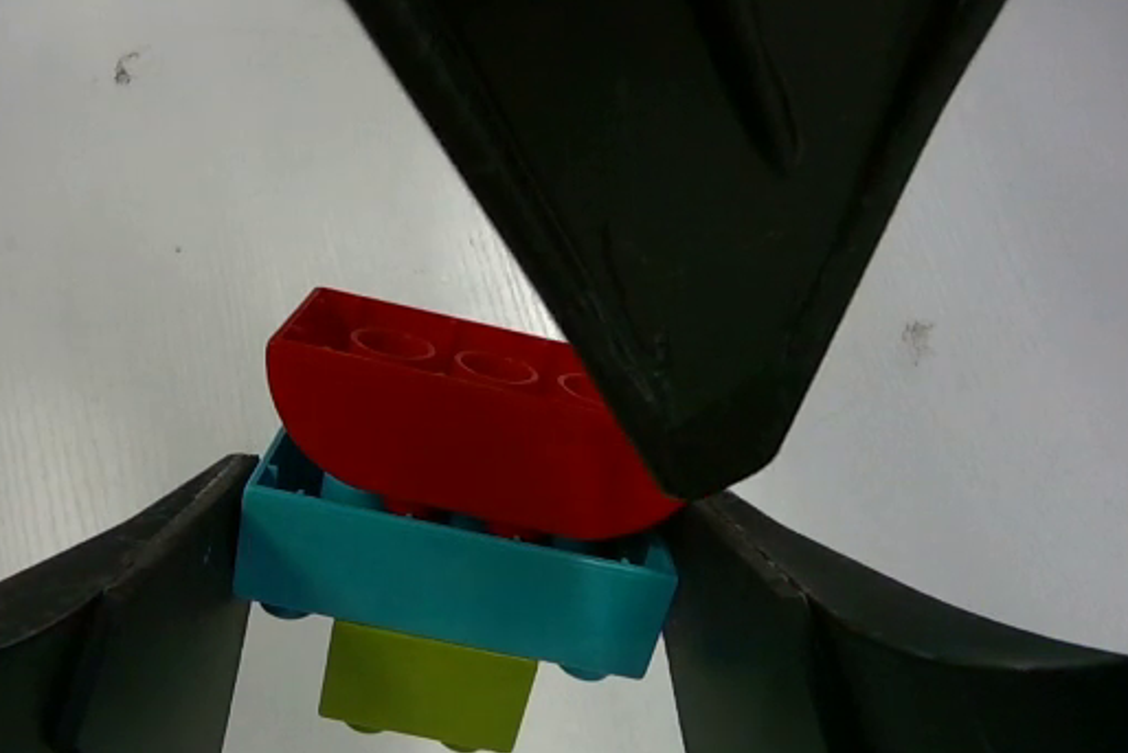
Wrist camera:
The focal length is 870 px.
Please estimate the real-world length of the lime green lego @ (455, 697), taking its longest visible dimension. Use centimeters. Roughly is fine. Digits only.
3
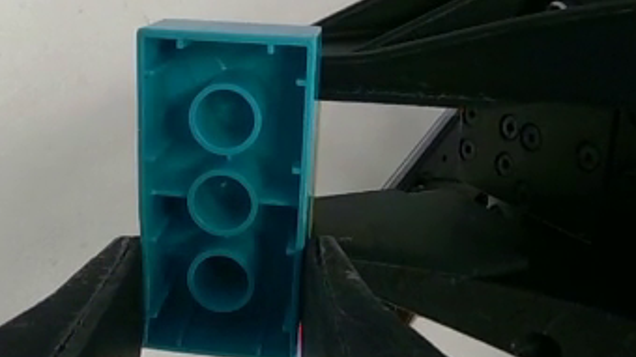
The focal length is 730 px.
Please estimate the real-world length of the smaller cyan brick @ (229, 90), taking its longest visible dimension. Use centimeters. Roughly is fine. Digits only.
6
